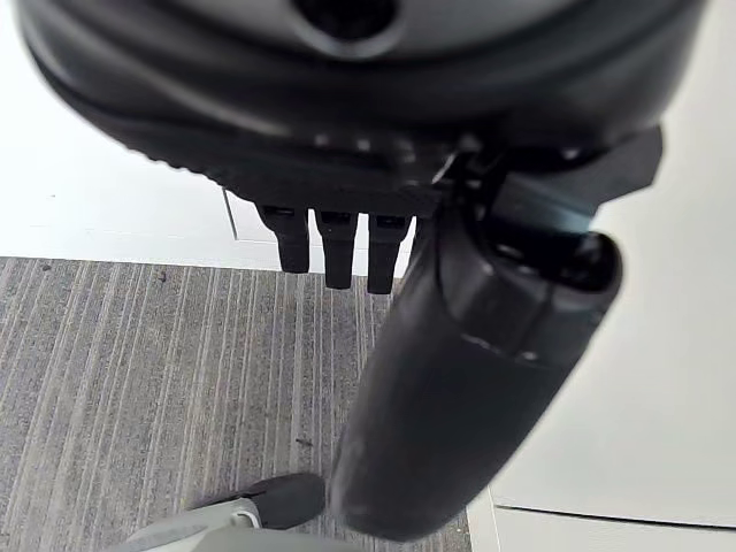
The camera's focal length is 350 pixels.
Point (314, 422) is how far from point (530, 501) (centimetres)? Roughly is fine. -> 35 centimetres
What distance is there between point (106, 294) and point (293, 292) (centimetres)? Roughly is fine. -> 32 centimetres
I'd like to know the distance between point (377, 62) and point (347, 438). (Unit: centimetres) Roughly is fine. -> 7 centimetres
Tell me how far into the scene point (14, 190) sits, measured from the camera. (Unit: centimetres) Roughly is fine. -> 50 centimetres
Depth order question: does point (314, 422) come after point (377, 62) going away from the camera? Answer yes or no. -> yes
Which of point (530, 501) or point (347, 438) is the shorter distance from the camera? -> point (347, 438)
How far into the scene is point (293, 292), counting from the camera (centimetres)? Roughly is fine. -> 69 centimetres
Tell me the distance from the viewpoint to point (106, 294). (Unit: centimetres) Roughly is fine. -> 62 centimetres
